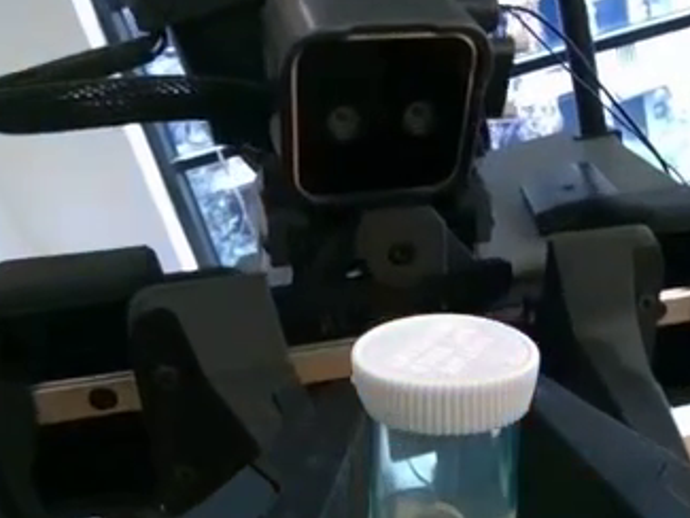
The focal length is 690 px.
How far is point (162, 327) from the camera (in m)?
0.133
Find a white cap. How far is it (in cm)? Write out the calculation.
Position in the image: (444, 366)
Edges: (353, 374), (538, 374)
Span in the image = 538 - 353 = 185 px
Physical span ≈ 2.6 cm
Depth = focal length · physical span / span in the image = 690 · 2.6 / 185 = 9.7 cm
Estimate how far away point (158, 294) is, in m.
0.136
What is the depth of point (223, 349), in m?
0.132
